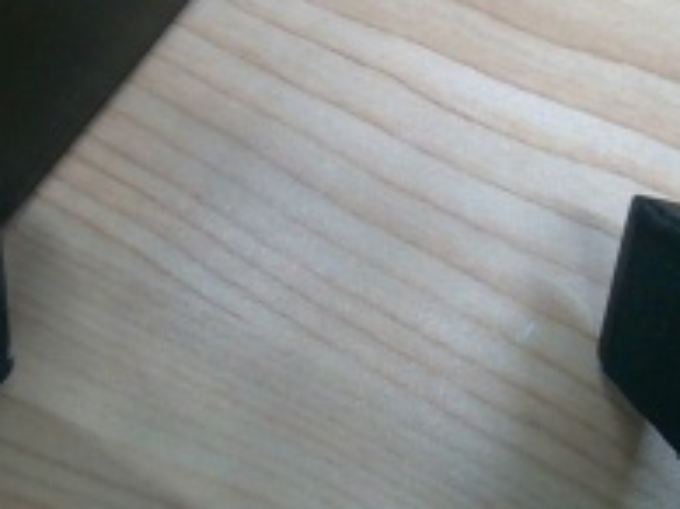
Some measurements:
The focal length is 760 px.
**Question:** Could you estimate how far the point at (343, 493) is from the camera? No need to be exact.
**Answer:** about 0.10 m

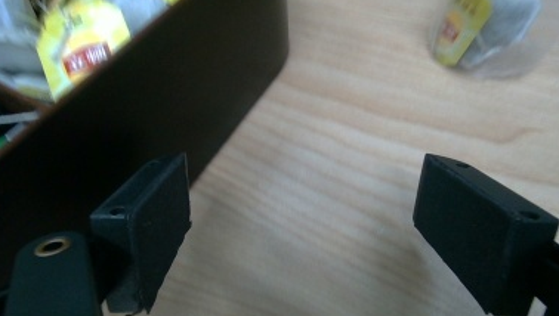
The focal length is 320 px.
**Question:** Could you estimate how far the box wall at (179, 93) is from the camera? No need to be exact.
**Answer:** about 0.10 m

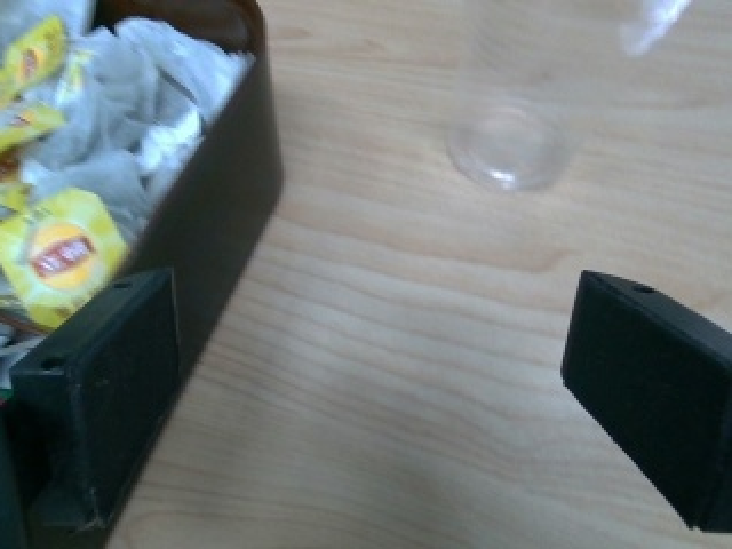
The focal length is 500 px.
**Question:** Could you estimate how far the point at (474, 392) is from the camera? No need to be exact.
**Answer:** about 0.16 m

